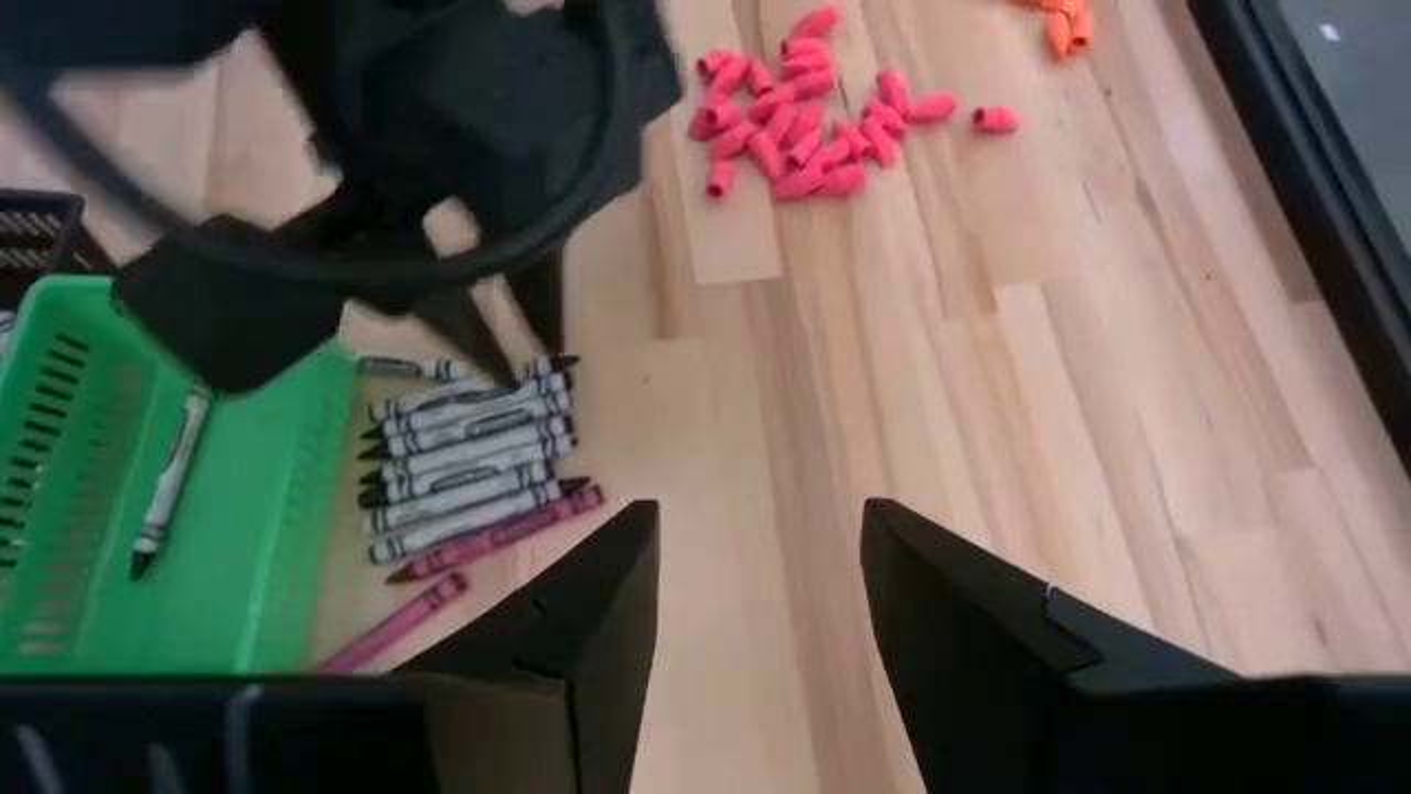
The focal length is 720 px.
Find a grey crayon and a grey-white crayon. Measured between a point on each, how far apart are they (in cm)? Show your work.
Grey crayon: pixel (148, 541), depth ≈ 28.1 cm
Grey-white crayon: pixel (389, 550), depth ≈ 28.6 cm
Gap across the image ≈ 9.4 cm
Depth gap = 28.6 − 28.1 = 0.5 cm
Total distance = √(gap across the image² + depth gap²) = √(9.4² + 0.5²) = 9.4 cm
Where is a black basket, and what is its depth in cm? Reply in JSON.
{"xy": [47, 241], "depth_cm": 29.9}
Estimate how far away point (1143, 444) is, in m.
0.311
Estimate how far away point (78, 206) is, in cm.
28.3
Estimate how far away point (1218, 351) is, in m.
0.327
